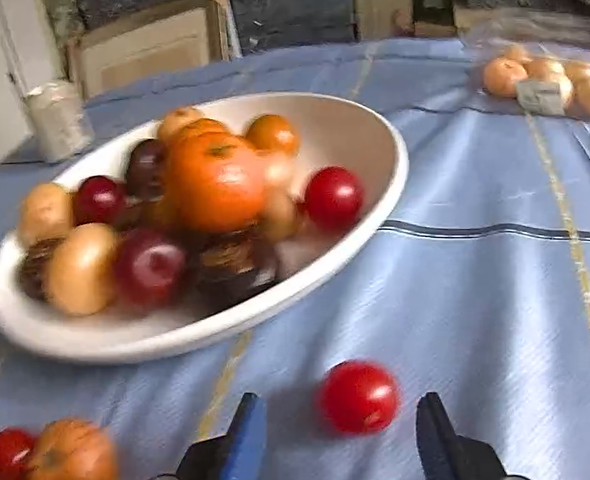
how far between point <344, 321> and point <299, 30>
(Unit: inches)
I get 50.2 inches.
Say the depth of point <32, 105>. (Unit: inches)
Close to 15.9 inches.
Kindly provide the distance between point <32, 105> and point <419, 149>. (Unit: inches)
Roughly 15.9 inches in a straight line.
